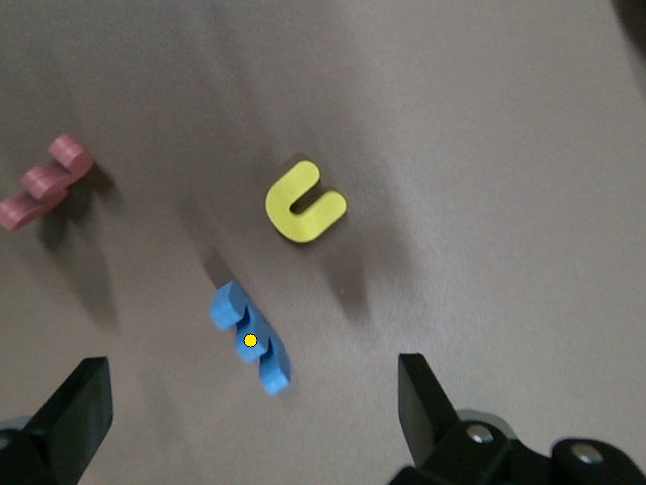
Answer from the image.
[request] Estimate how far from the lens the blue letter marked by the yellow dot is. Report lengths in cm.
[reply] 15.8
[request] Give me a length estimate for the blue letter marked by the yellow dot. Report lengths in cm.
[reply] 3.9
